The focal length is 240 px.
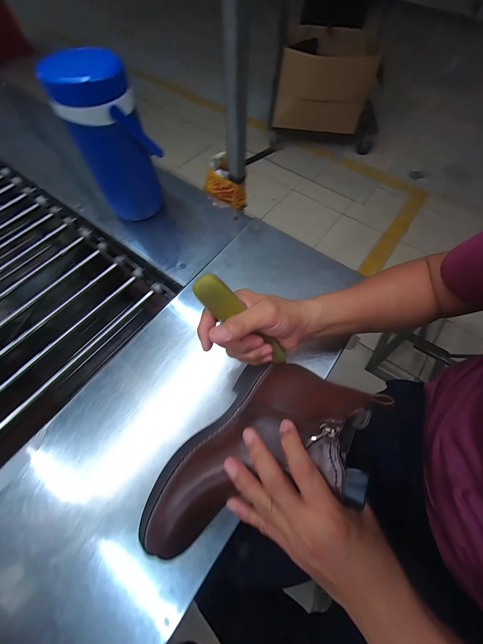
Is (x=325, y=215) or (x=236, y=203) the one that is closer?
(x=236, y=203)

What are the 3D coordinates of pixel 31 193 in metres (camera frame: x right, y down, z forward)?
(-0.535, -0.328, 0.615)

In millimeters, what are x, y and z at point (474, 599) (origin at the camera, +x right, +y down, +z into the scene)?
(256, 305, 266)

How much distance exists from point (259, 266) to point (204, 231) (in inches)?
5.98

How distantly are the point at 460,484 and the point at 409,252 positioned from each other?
4.787 feet

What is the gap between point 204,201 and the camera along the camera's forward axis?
1.855 feet

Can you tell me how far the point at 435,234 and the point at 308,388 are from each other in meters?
1.625

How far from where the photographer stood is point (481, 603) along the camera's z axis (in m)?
0.263

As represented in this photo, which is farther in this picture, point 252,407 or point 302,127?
point 302,127

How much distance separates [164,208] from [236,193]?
173 mm

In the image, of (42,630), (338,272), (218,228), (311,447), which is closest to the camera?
(311,447)

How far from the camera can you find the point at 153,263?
48.8cm

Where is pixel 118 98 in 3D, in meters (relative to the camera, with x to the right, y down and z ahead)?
(-0.182, -0.330, 0.357)

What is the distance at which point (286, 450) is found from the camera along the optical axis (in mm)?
224

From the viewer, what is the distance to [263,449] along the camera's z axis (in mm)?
232

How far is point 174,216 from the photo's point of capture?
0.554 m

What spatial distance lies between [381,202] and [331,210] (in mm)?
357

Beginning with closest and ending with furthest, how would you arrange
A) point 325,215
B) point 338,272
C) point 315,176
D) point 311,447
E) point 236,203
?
point 311,447, point 338,272, point 236,203, point 325,215, point 315,176

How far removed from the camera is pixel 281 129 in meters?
1.681

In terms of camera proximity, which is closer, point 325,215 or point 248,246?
point 248,246

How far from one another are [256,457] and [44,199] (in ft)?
2.538

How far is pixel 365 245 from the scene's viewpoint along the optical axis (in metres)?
1.657

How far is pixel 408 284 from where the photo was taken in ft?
1.070
